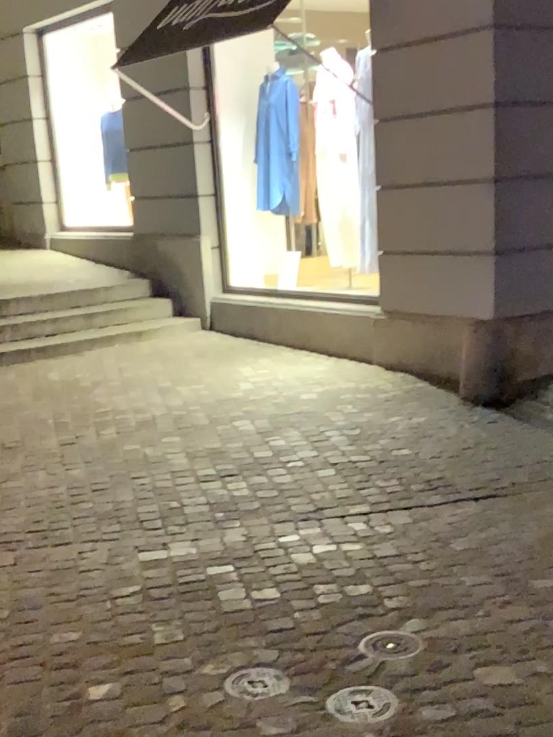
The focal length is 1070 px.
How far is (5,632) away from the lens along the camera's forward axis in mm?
3237

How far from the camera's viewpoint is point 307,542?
3968 mm

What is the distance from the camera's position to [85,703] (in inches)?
107

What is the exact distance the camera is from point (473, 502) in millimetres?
4361

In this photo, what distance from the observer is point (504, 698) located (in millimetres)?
2643

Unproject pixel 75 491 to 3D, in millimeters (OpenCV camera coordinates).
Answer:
(-916, 567, 4865)

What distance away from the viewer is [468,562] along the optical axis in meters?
3.64

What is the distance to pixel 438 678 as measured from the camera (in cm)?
277

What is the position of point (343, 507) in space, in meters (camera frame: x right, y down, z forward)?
(0.27, 0.58, 4.41)

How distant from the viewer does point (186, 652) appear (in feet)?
9.86

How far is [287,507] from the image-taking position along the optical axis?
4.46 m
